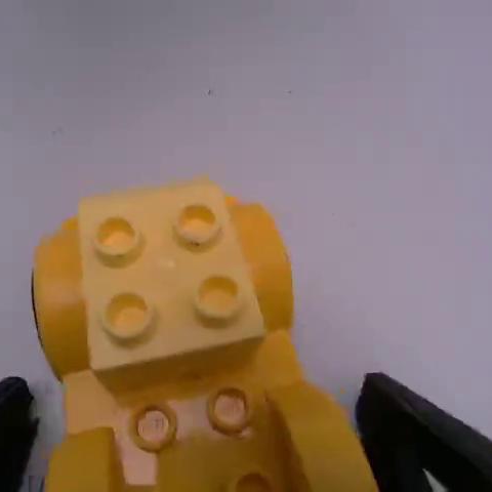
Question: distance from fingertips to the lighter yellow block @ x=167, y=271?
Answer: 37 millimeters.

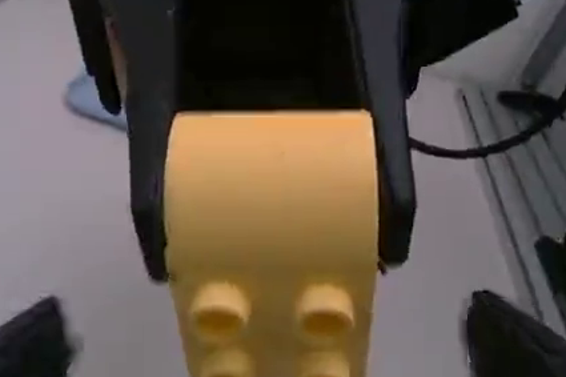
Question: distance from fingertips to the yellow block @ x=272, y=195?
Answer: 35 millimeters.

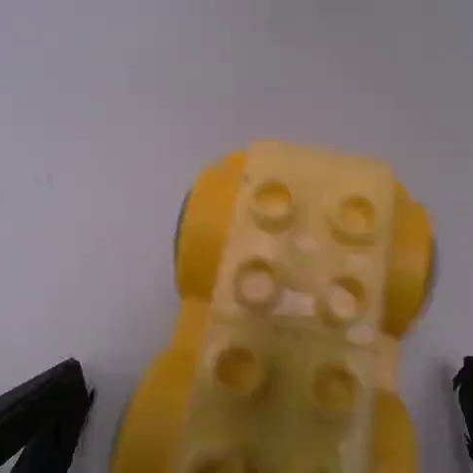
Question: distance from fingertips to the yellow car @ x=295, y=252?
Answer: 37 millimeters.

